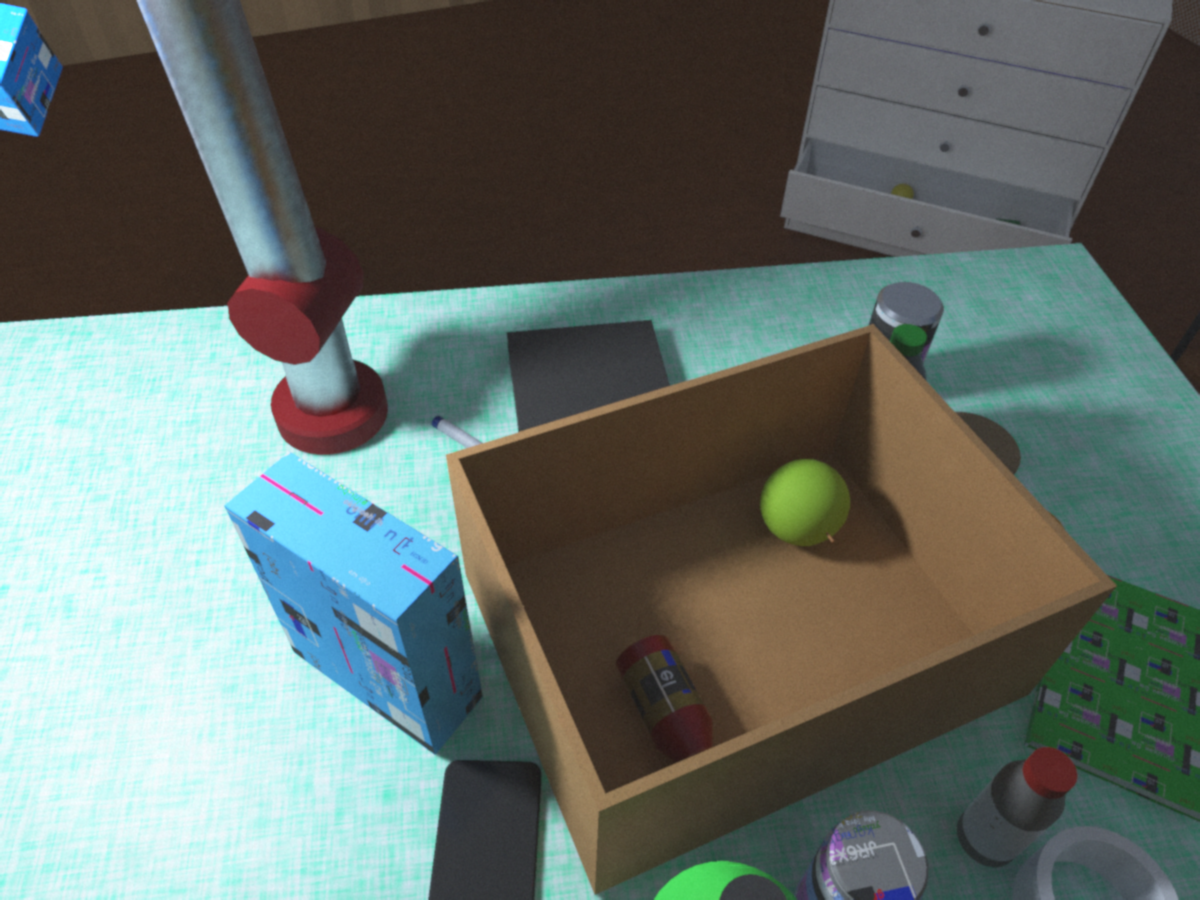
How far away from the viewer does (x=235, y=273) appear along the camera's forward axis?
260.1 cm

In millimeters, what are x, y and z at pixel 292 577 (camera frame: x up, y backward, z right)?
(-90, -655, -217)

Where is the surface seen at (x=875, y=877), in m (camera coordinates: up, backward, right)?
(-0.262, -0.570, 0.169)

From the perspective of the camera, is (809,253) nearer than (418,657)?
No

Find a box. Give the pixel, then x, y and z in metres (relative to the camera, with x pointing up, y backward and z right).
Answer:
(362, 597), at (-0.094, -0.594, -0.152)

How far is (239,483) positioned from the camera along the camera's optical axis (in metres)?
0.918

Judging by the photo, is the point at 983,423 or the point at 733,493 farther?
the point at 983,423

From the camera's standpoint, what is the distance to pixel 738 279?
1140mm

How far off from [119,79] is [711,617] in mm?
3391

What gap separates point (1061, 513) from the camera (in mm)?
912

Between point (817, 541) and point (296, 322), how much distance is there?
0.504m

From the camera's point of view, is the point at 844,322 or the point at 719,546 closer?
the point at 719,546

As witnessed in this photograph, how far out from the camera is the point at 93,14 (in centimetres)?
327.3

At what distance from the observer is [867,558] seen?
86.9 centimetres

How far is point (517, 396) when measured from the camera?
969mm

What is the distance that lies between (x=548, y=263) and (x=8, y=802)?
6.975ft

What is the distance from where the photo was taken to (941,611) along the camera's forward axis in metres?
0.833

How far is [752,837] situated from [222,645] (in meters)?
0.470
